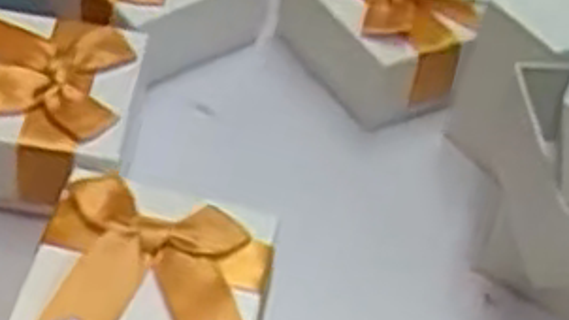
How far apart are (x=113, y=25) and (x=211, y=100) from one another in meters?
0.06

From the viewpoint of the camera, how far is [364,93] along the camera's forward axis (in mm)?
468

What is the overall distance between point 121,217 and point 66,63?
0.244 ft

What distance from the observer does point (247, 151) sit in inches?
18.11

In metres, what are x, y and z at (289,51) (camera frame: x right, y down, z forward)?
(0.002, -0.045, 0.490)

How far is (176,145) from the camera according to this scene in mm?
461

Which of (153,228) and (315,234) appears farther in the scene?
(315,234)

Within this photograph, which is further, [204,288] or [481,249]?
[481,249]

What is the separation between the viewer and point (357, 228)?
434 mm

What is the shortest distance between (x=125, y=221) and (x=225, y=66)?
0.14 meters

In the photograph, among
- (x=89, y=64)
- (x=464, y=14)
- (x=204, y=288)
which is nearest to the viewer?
(x=204, y=288)

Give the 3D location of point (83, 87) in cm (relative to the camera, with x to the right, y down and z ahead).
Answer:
(-7.0, -2.5, 40.6)

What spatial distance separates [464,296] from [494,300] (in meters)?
0.01

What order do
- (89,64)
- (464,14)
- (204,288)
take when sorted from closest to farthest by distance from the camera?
(204,288)
(89,64)
(464,14)

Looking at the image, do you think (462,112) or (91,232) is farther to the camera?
(462,112)

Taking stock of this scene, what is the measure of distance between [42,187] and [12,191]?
0.035 feet

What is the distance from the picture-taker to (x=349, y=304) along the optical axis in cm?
41.9

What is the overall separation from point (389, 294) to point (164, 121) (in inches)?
4.53

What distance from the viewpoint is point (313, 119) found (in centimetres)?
46.3

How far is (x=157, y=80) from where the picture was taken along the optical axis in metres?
0.47

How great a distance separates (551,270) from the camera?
36.4cm

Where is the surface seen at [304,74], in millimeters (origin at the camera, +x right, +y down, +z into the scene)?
(8, -35, 480)

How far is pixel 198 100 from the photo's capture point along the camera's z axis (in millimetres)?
469
